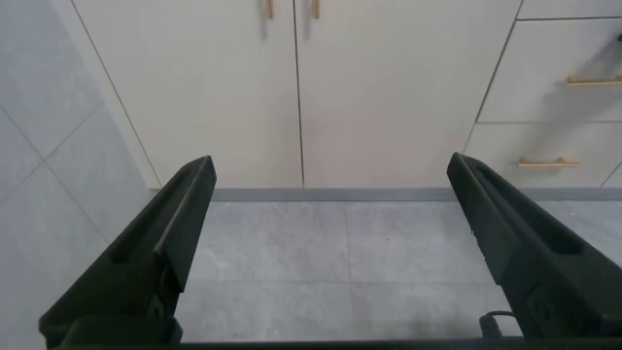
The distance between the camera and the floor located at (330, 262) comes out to 83.0 cm.
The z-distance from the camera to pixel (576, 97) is 68.9 cm.
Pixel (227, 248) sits 86.3 cm from the camera.
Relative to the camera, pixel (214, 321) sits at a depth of 70.7 cm.
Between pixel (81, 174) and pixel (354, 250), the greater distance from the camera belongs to pixel (354, 250).
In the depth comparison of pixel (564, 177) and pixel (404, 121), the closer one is pixel (404, 121).
